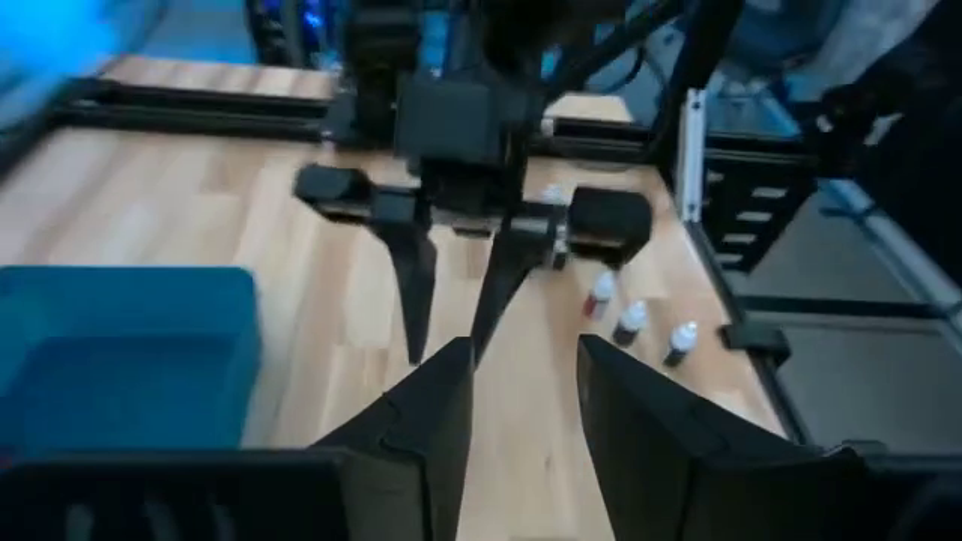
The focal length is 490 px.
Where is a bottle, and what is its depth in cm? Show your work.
Position in the image: (603, 290)
Edge pixels: (589, 318), (612, 272)
Span in pixels = √((612 − 589)² + (318 − 272)²) = 51 px
Physical span ≈ 4.7 cm
Depth = focal length × physical span / span in pixels = 490 × 4.7 / 51 = 45.2 cm
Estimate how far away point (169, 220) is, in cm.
47.6
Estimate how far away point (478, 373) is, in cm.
39.6
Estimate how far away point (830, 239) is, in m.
2.019
